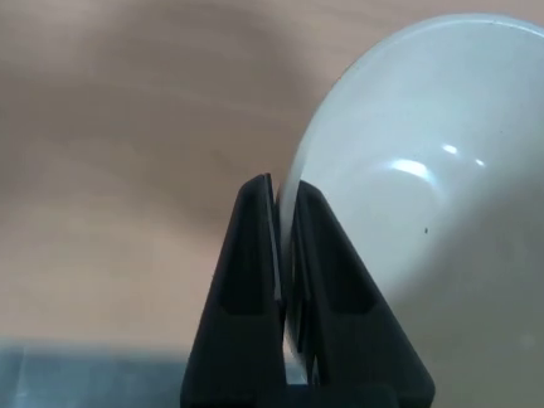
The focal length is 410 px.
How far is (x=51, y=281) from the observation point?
0.740 feet

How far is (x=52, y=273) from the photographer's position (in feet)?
0.74

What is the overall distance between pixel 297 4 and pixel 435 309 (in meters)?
0.22

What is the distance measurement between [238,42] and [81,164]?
0.418 ft

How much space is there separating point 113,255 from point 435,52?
19.4 centimetres

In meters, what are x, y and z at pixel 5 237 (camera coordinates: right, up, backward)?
(-0.149, -0.019, -0.221)

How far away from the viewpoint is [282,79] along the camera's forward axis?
277 millimetres

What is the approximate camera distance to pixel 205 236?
252mm

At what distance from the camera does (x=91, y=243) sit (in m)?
0.23

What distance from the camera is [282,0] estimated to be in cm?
28.3

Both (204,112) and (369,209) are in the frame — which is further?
(204,112)

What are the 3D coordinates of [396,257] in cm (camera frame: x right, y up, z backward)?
(5.1, -2.2, -17.4)

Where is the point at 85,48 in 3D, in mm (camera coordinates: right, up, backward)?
(-113, 94, -243)

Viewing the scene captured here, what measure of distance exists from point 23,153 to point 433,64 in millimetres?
216

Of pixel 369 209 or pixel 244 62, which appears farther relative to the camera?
pixel 244 62

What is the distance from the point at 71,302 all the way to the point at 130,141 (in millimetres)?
100

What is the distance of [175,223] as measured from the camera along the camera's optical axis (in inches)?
9.77

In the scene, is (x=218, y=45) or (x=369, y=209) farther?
(x=218, y=45)

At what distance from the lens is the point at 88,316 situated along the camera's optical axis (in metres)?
0.23

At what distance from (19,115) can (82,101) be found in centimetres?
3.6

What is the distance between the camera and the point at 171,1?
26.2 cm
